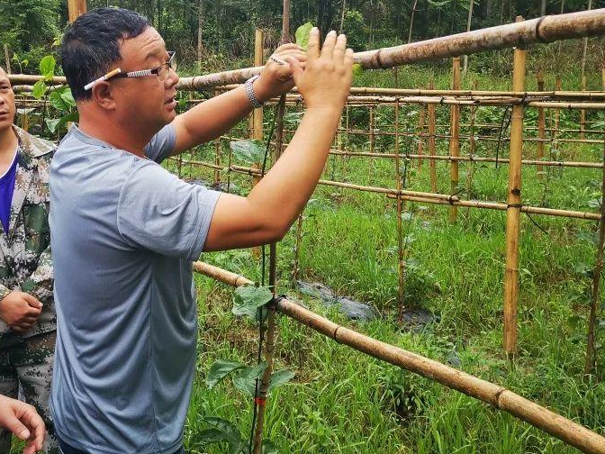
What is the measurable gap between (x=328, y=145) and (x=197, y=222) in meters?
0.28

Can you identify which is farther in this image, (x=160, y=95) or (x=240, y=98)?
(x=240, y=98)

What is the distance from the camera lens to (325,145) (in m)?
1.09

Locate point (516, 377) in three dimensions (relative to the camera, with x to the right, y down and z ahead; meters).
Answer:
(1.12, 0.78, 3.32)

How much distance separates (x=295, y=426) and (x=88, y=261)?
182 cm

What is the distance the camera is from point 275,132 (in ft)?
4.98

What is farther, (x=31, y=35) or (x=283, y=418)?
(x=31, y=35)

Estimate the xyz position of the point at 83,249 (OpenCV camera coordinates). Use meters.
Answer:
(-0.45, 0.05, 1.18)

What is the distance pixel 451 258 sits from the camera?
513 centimetres

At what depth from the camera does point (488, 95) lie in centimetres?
452

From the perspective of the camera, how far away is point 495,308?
14.2ft

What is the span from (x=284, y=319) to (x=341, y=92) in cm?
290

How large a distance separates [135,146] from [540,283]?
425 centimetres

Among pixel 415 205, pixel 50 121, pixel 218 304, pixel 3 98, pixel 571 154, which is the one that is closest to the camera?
pixel 3 98

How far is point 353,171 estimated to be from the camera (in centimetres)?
1003

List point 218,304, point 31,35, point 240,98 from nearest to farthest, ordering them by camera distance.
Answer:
point 240,98 < point 218,304 < point 31,35

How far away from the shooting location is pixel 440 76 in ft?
59.3

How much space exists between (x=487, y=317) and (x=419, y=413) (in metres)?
1.44

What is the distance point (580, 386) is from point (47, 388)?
262cm

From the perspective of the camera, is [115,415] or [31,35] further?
[31,35]

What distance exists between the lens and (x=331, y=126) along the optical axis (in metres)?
1.10

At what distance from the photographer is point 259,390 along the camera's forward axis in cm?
156

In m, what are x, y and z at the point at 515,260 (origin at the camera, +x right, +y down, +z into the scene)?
(1.17, 0.18, 3.43)
